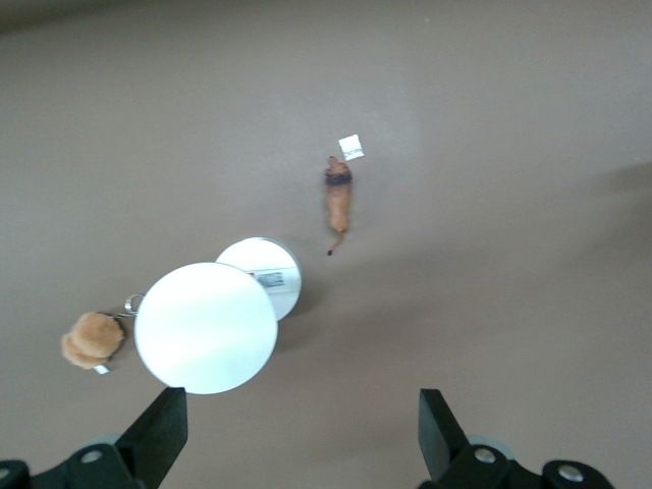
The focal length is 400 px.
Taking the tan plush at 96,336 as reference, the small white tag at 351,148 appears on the right side in the photo.
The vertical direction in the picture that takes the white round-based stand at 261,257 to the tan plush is down.
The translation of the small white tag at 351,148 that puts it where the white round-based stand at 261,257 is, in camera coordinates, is 12.1 cm to the left, 14.9 cm down and 1.8 cm back.
